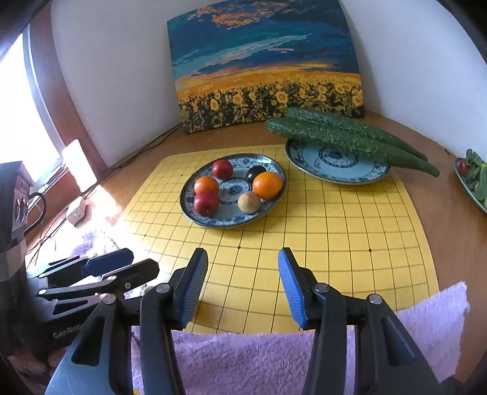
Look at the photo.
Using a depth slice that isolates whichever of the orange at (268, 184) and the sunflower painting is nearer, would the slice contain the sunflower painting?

no

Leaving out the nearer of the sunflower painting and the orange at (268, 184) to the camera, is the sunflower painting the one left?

yes

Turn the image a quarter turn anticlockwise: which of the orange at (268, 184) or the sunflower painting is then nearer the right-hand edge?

the orange

